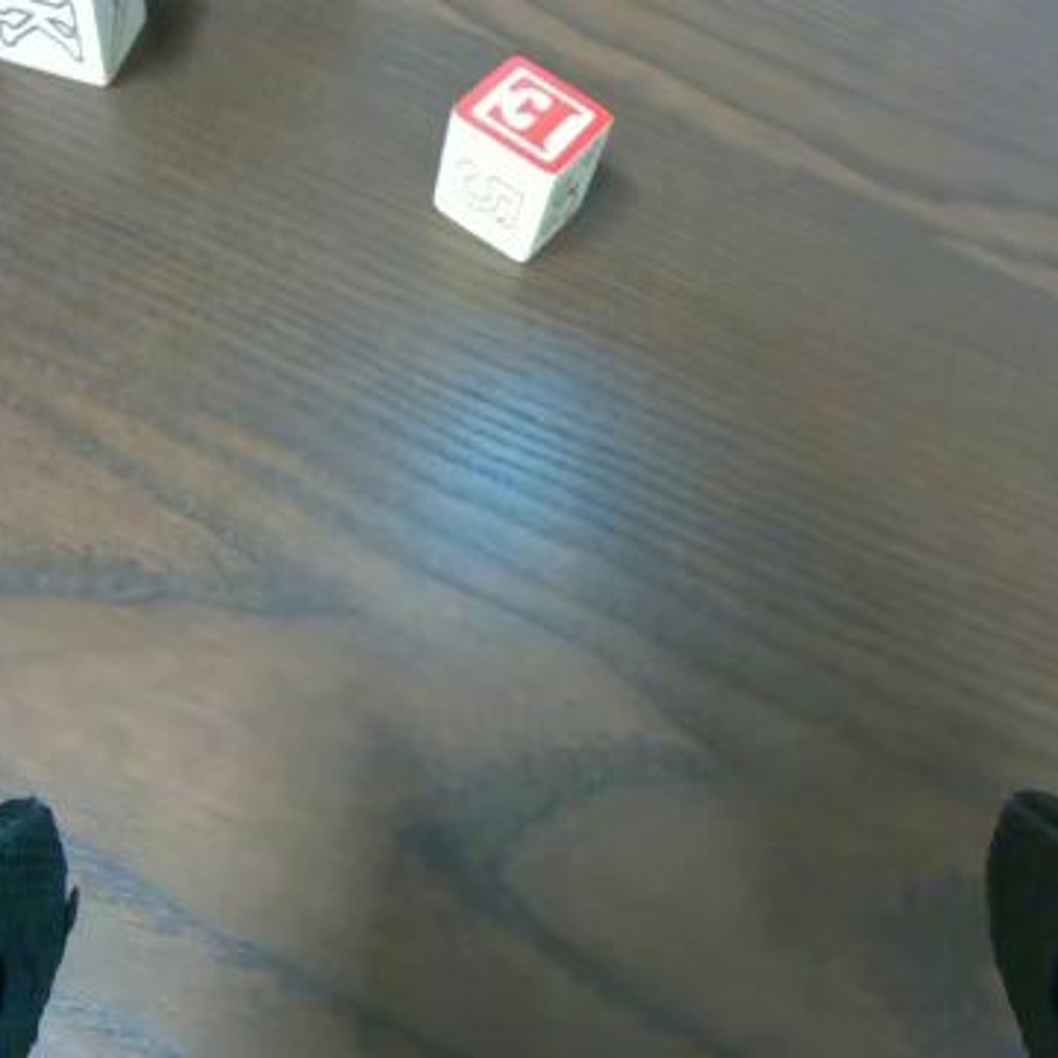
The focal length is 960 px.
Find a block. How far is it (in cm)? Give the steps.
Position in the image: (530, 130)
Edges: (469, 231), (564, 82)
Size in pixels = √((564 − 469)² + (231 − 82)²) = 177 px
Physical size ≈ 4.1 cm
Distance from the camera = focal length × physical size / size in pixels = 960 × 4.1 / 177 = 22.2 cm
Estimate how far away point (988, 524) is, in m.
0.239
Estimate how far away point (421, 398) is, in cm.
21.8
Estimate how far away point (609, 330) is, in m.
0.239
